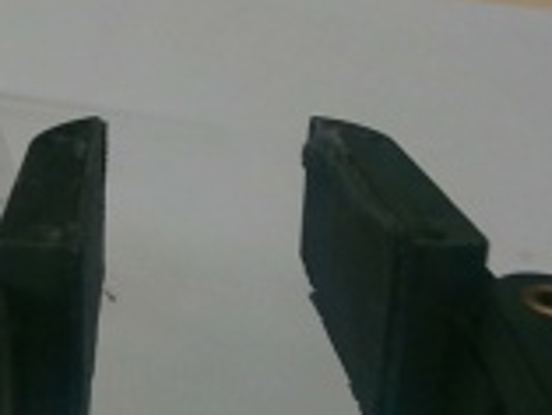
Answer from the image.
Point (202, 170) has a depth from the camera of 0.274 m.
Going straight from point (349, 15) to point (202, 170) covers 0.098 m.
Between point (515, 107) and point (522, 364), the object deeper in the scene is point (515, 107).
